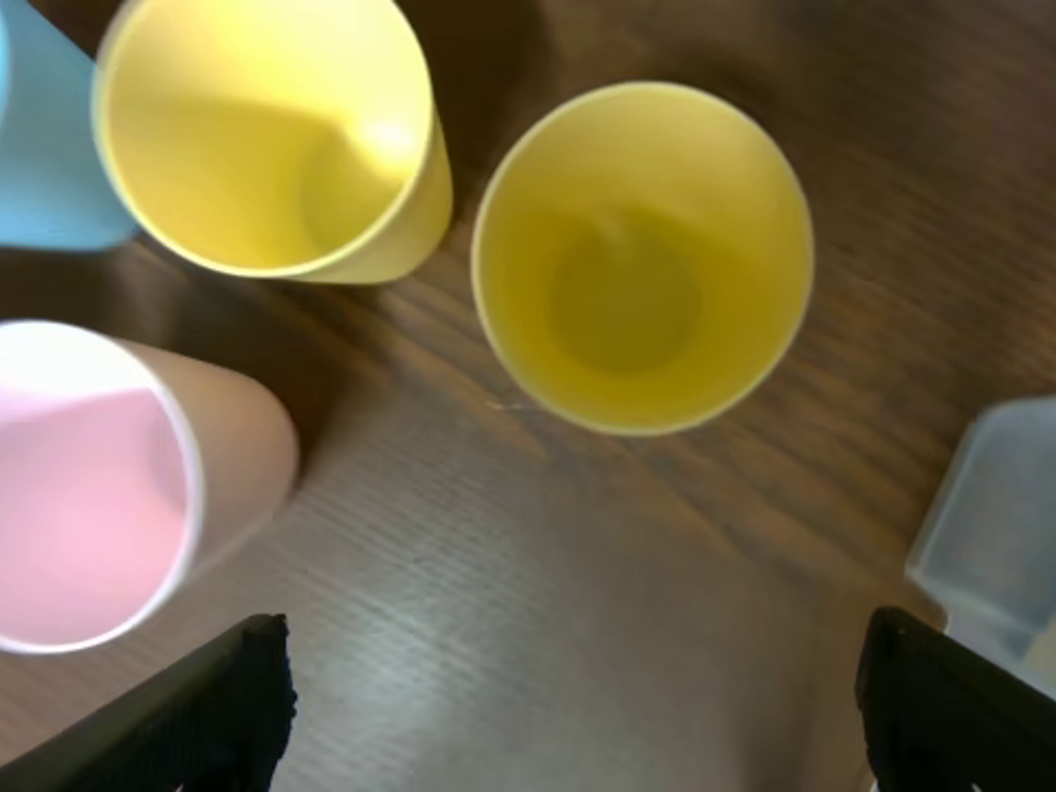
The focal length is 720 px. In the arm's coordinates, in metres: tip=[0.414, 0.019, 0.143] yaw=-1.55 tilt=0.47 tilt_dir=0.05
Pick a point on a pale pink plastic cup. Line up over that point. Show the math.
Pale pink plastic cup: pixel (82, 465)
Where the gripper would land: (563, 502)
Gap right in the image ≈ -0.148 m
Gap up in the image ≈ 0.013 m
Image right, in the arm's axes = (cos(yaw), sin(yaw)) = (cos(-1.55), sin(-1.55)) = (0.021, -1.000)
Image up, in the arm's axes = (-sin(yaw), cos(yaw)) = (1.000, 0.021)
Move = gap right × image right + gap up × image up = -0.148 × (0.021, -1.000) + 0.013 × (1.000, 0.021) = (0.010, 0.148) m
New position = tip + move = (0.414, 0.019) + (0.010, 0.148) = (0.424, 0.167) m
Distance to move = √(0.010² + 0.148²) = 0.148 m
Already lined up (within 0.02 m)? 0.148 ≥ 0.02, so no
